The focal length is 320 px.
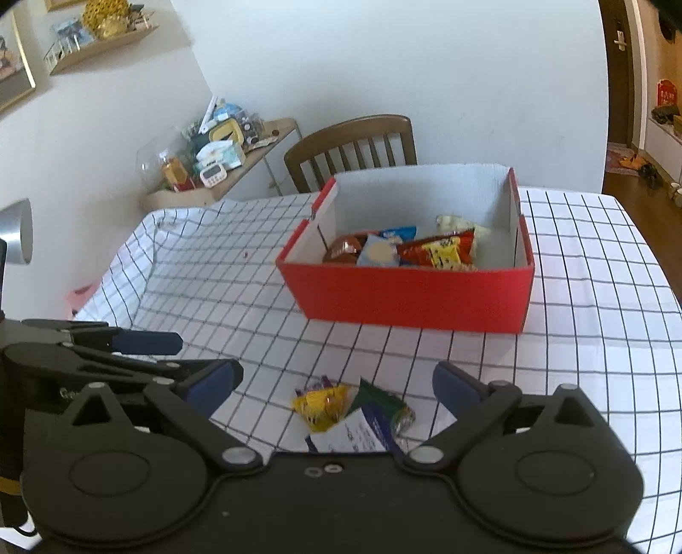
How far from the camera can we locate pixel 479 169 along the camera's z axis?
1.293ft

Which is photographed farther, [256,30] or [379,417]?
[256,30]

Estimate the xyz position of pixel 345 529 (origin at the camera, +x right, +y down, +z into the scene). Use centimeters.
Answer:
(0.2, 3.7, 3.9)

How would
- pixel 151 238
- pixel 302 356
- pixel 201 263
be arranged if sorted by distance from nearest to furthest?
pixel 302 356
pixel 201 263
pixel 151 238

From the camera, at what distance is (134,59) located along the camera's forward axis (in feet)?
2.497

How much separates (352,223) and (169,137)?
0.851 meters

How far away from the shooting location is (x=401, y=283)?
0.312m

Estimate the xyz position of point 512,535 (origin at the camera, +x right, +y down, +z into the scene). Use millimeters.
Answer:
(28, 39, 33)

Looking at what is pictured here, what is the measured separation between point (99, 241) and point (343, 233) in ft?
2.620

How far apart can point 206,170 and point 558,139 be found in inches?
49.92

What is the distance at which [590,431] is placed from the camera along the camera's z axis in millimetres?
52

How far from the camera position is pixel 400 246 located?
1.306ft

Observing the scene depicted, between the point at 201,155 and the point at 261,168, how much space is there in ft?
0.725

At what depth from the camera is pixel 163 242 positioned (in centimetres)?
75.5

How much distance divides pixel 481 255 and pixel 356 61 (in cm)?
95.7

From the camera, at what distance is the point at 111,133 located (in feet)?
2.492

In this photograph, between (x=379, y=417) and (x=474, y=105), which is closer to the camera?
(x=379, y=417)

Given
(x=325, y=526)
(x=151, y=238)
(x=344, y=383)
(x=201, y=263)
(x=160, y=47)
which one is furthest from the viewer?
(x=160, y=47)

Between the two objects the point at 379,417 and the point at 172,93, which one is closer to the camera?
the point at 379,417

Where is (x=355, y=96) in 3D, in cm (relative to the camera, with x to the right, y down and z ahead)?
(7.7, -74.5, 105.3)

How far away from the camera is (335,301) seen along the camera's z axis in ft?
1.246

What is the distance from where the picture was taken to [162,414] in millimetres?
68

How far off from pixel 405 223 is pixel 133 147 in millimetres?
968
